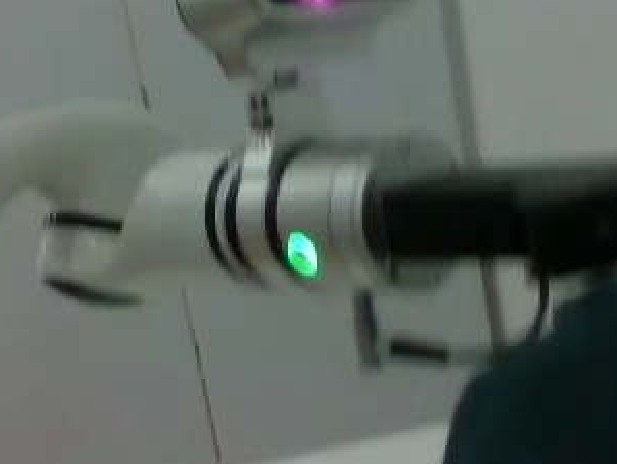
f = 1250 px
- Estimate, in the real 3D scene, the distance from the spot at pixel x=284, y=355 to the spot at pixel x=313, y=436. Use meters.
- 0.115 m
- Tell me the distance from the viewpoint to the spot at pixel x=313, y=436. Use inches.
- 61.3 in
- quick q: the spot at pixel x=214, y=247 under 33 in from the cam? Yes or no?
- yes
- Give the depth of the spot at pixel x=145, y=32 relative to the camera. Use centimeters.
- 130.5 cm
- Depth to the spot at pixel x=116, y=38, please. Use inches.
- 51.3 in
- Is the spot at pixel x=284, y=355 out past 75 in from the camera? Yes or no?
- no
